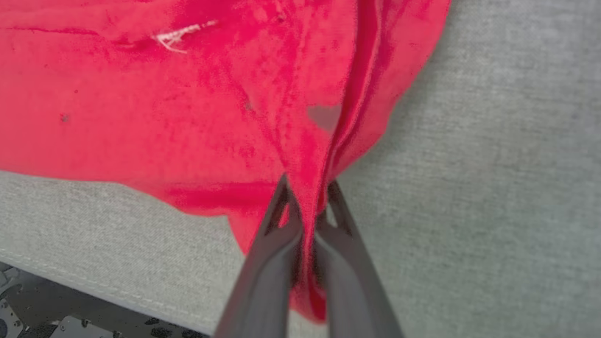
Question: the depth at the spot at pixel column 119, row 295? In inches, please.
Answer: 6.5

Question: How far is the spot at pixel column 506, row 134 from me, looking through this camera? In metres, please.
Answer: 0.112

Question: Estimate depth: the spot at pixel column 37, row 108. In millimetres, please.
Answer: 159

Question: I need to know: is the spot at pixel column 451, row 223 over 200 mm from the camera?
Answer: no

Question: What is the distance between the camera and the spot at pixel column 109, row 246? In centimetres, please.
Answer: 16.4

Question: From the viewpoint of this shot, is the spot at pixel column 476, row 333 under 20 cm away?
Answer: yes

